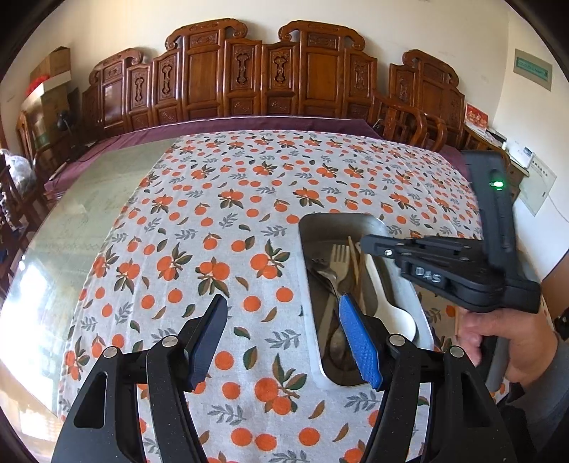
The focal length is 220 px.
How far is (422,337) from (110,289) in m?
0.413

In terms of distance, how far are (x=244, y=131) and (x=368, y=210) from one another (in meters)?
0.477

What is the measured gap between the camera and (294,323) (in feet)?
0.787

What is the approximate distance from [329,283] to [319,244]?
68mm

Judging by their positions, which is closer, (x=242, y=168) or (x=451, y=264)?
(x=451, y=264)

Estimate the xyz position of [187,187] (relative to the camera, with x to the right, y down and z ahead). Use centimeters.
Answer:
(-19.9, -11.3, 41.0)

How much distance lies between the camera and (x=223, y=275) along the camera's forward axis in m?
0.279

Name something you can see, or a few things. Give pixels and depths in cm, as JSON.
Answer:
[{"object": "white spoon", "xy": [388, 306], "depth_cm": 23.7}, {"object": "cream fork", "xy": [340, 255], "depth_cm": 29.4}]

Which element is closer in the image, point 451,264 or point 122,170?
point 451,264

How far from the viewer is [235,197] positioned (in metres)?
0.390

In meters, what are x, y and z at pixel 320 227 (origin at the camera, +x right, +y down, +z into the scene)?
(0.050, -0.021, 0.299)

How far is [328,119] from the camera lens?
1.118 m

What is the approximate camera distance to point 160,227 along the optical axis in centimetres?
33.3

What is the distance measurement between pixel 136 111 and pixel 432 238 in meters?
1.663

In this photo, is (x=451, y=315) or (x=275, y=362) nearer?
(x=275, y=362)

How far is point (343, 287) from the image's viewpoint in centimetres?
26.8

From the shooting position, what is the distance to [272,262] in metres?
0.296

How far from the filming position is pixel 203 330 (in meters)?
0.082
